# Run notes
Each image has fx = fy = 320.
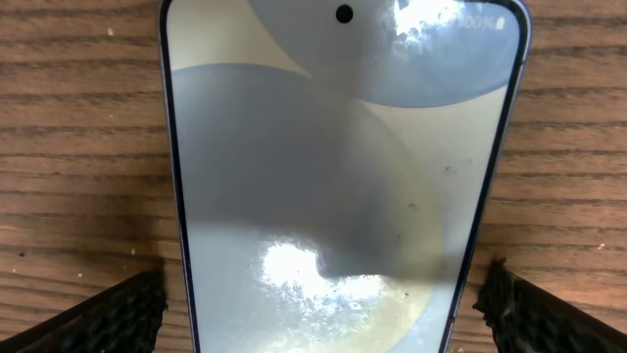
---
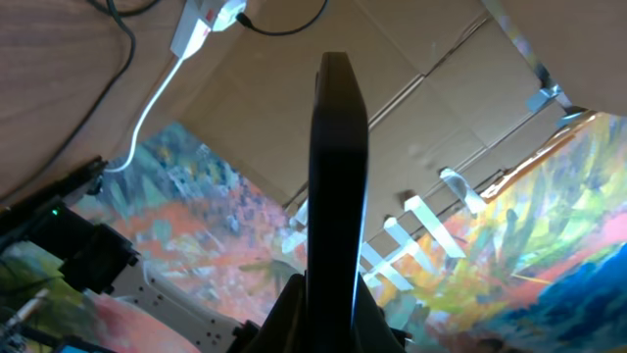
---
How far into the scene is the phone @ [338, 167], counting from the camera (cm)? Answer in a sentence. The phone @ [338, 167] sits 5.5 cm from the camera.
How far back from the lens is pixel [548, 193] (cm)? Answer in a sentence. Along the camera's viewing axis, pixel [548, 193] is 105.9 cm out.
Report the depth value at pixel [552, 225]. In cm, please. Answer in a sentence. Relative to the camera, pixel [552, 225] sits at a depth of 110.4 cm.
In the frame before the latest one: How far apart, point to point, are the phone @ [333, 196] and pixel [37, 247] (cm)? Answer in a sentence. Between the phone @ [333, 196] and pixel [37, 247], the distance is 8.8 cm.
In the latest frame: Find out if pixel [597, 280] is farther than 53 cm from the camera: yes
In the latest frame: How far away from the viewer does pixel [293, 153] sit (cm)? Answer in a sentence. From the look of it, pixel [293, 153] is 101.5 cm from the camera.
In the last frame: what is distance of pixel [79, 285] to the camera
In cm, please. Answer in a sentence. Looking through the camera, pixel [79, 285] is about 43.1 cm away.
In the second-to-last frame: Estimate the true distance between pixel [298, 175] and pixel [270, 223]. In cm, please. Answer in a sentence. A string stretched from pixel [298, 175] to pixel [270, 223] would measure 1.6 cm.
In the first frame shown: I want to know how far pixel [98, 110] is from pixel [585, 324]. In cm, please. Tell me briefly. Straight-line distance, pixel [98, 110] to pixel [585, 324]: 12.1 cm.
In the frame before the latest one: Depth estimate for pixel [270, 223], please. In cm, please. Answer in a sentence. Pixel [270, 223] has a depth from the camera of 8.5 cm.
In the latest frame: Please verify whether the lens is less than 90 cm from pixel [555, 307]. no
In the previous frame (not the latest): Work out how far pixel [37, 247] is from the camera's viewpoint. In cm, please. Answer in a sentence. Pixel [37, 247] is at a depth of 9.2 cm.
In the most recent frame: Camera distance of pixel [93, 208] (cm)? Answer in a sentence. The z-distance from the camera to pixel [93, 208] is 114.2 cm.
